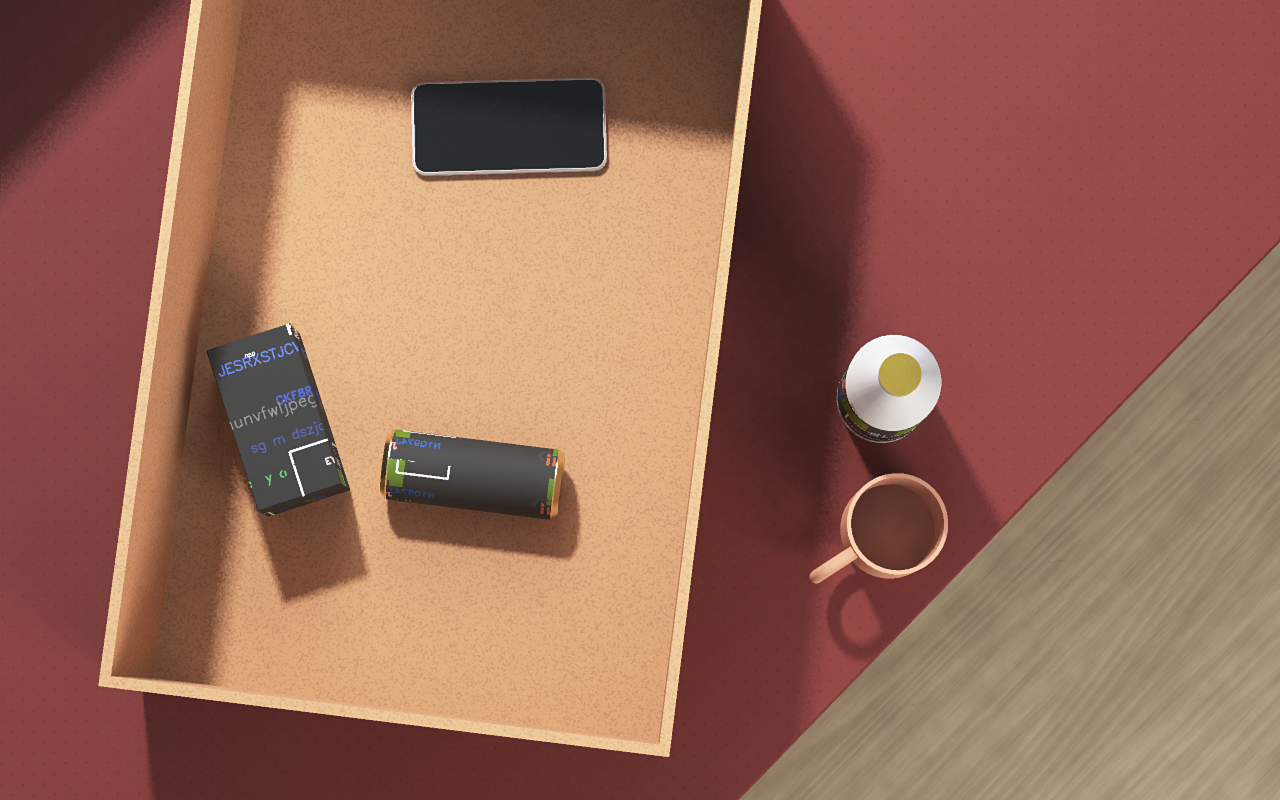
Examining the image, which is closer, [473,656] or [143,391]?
[143,391]

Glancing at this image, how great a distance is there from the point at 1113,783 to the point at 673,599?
94.8cm

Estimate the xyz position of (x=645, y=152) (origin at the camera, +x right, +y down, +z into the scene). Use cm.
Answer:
(0.4, -18.9, 278.8)

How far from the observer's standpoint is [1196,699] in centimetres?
357.7

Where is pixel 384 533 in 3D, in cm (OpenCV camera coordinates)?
(-19.3, 10.1, 276.5)

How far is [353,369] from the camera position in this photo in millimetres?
2775

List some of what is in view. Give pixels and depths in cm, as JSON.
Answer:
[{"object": "box", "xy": [278, 420], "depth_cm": 269.0}, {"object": "bottle", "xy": [888, 388], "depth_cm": 256.6}]

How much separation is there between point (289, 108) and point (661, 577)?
45.7 centimetres

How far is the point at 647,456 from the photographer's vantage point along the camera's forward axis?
2.770 metres

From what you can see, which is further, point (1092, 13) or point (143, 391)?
point (1092, 13)

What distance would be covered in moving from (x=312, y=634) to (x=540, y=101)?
44.0cm

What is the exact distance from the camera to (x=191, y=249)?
8.791ft

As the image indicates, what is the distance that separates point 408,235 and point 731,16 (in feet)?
0.980

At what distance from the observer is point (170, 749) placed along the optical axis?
275.5 centimetres

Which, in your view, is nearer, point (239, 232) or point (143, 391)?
point (143, 391)

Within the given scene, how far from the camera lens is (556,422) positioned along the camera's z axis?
2.772 m

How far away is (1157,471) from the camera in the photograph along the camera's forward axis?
359.6 cm

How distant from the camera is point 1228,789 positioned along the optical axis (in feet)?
11.714
